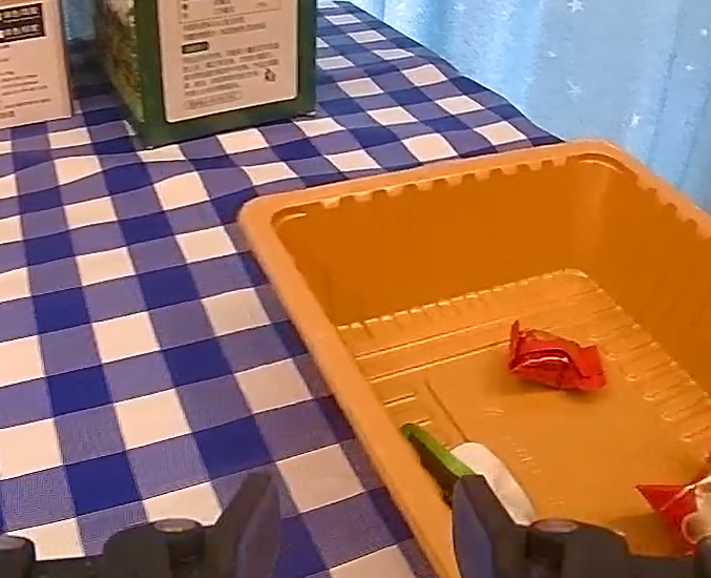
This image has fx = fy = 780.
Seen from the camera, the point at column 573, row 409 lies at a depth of 13.7 in.
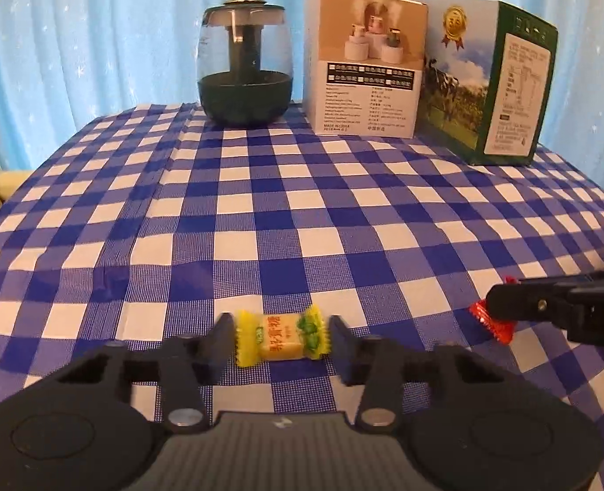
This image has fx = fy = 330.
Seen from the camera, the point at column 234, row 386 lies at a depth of 5.7 in.
